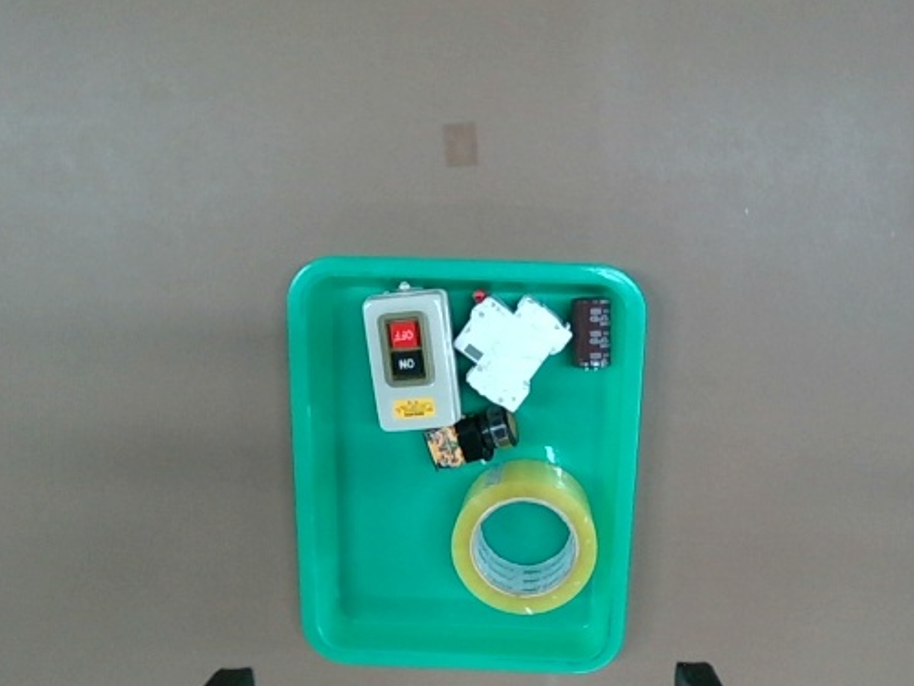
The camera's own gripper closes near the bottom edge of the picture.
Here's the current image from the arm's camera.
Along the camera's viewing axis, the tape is 21.9 inches out.
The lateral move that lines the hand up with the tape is 0.3 inches right.
